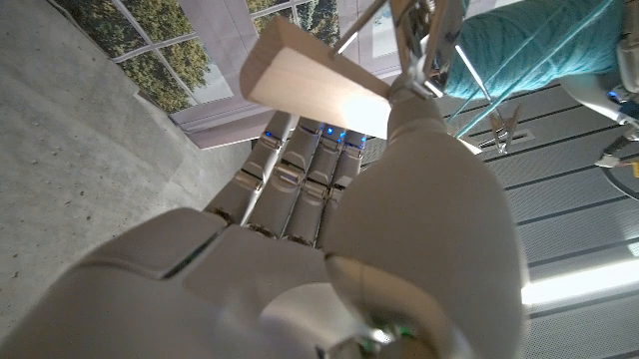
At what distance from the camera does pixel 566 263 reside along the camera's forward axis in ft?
3.910

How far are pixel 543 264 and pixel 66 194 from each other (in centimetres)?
196.5

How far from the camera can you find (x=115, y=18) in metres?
0.501

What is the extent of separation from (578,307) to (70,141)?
81.33 inches

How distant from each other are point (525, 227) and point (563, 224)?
0.186m

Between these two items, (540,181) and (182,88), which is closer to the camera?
(182,88)

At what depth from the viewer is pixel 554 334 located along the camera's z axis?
42.92 inches

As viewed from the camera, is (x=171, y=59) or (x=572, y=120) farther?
(x=572, y=120)

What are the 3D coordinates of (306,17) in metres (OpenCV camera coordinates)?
(-0.027, -0.411, 0.584)

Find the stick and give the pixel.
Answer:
(315,90)

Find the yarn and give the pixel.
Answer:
[540, 45]

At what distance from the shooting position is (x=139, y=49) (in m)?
0.559

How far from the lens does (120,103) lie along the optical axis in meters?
0.636

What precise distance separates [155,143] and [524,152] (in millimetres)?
2011

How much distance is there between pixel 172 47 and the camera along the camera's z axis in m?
0.572

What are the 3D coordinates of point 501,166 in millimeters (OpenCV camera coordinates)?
(1202, -116, 1435)

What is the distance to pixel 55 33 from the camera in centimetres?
51.0

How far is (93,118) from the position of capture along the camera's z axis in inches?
22.00

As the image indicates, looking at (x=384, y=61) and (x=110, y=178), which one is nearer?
(x=110, y=178)
